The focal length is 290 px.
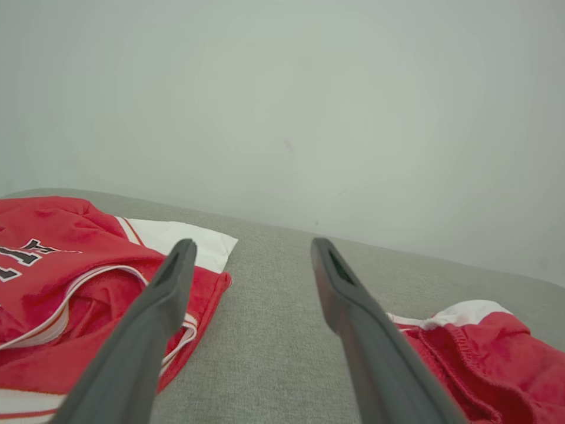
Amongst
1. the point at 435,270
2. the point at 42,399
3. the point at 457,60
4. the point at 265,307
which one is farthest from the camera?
the point at 457,60

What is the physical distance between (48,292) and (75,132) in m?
0.54

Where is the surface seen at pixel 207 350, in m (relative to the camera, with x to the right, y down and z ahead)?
(-0.054, 0.100, 0.208)

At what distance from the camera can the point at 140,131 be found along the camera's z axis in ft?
1.90

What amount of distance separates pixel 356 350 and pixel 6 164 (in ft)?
2.63

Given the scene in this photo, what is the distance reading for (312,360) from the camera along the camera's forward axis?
0.751 feet

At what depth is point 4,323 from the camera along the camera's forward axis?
14.6 cm

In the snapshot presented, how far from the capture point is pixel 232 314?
24.3 cm

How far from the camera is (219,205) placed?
27.03 inches

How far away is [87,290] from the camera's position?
0.569ft

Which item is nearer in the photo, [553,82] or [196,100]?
[196,100]

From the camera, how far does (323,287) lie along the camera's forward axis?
9.0 centimetres

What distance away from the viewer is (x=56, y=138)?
0.55 meters

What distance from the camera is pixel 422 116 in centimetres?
67.2

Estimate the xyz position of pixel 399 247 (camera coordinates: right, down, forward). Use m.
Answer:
(0.315, 0.097, 0.838)

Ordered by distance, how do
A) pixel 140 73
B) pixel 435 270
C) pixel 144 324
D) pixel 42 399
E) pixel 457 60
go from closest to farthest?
pixel 144 324 → pixel 42 399 → pixel 435 270 → pixel 140 73 → pixel 457 60

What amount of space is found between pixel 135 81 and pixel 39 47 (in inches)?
7.32

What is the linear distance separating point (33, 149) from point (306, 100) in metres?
0.59

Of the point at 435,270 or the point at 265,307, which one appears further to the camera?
the point at 435,270

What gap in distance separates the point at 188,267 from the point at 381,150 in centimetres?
67.3

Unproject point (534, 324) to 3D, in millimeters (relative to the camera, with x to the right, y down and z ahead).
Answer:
(305, 137, 381)

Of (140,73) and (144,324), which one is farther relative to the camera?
(140,73)

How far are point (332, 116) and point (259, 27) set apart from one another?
231 mm
